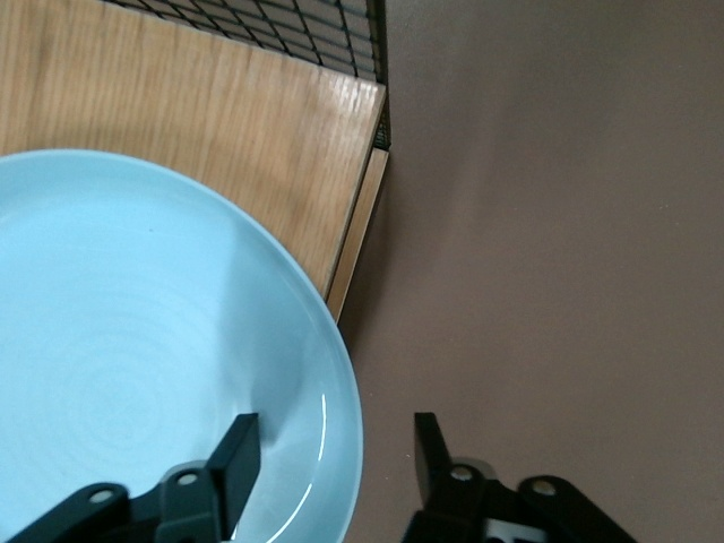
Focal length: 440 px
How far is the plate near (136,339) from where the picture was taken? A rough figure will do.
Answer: About 15 centimeters.
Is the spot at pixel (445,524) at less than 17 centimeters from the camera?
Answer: Yes.
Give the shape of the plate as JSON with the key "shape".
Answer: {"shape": "round"}
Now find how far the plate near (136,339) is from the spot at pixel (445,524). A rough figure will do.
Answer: About 12 centimeters.
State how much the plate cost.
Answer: I can't tell what the plate cost from the photo.
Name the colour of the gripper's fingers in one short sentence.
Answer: The gripper's fingers are black.
